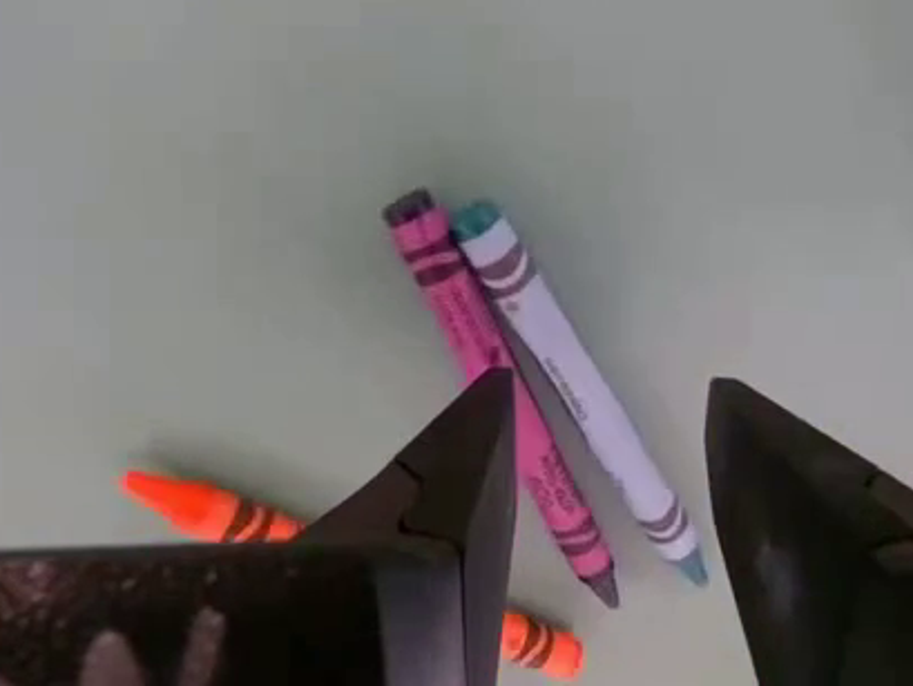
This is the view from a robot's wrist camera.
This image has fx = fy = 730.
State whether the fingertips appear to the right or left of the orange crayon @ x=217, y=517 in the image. right
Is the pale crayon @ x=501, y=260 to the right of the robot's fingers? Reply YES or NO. NO
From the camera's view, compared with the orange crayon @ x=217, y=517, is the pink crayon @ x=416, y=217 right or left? right
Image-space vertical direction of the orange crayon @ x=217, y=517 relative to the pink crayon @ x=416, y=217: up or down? down
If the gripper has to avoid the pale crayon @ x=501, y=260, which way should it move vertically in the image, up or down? down
